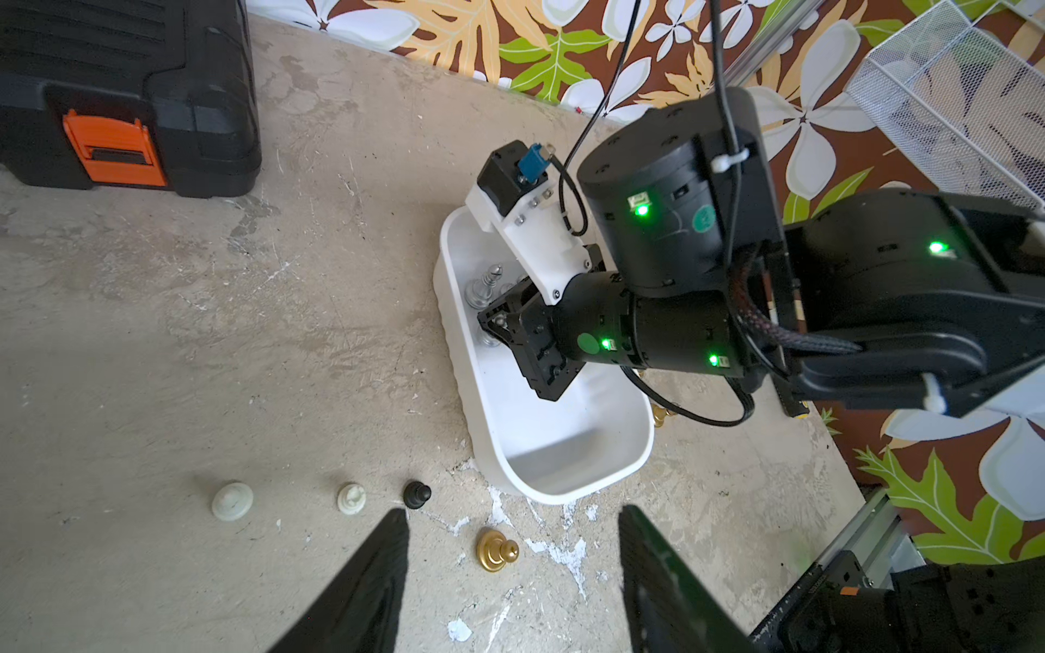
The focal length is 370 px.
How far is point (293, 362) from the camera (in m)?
0.270
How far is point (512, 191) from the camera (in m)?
0.219
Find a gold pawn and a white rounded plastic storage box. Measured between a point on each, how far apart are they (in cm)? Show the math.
Gold pawn: at (495, 549), depth ≈ 27.0 cm
White rounded plastic storage box: at (553, 450), depth ≈ 34.0 cm
Offset in the image plane ≈ 6.7 cm
Depth offset = 34.0 - 27.0 = 7.0 cm
Distance = √(offset in the image plane² + depth offset²) = √(6.7² + 7.0²) = 9.7 cm
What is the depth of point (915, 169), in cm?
55.2
